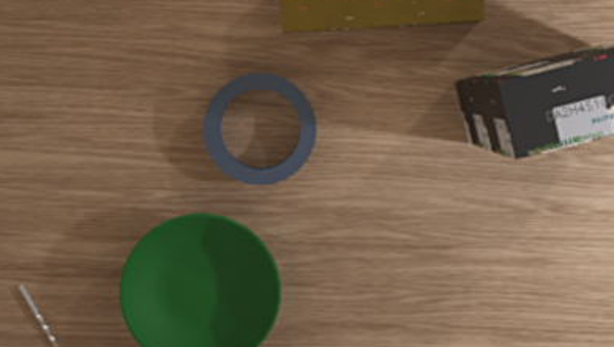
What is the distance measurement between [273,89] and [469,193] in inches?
8.59

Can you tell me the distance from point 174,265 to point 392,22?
1.026ft

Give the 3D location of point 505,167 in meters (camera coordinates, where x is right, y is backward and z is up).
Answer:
(0.196, -1.021, 0.005)

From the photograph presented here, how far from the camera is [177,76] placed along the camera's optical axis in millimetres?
1008

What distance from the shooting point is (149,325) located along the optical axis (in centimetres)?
101.1

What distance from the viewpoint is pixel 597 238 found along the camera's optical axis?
102.8 cm

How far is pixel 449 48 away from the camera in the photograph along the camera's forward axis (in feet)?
3.312

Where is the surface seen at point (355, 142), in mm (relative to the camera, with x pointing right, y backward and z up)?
(48, -1016, 30)

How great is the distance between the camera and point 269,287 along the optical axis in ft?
3.302

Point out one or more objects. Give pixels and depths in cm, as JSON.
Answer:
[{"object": "bowl", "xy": [199, 292], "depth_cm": 102.3}, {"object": "box", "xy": [572, 98], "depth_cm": 80.1}]

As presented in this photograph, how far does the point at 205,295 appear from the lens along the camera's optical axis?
102.3 centimetres

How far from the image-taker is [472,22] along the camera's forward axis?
1.005 meters

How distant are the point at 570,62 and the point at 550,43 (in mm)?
211

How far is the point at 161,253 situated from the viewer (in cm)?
101.3
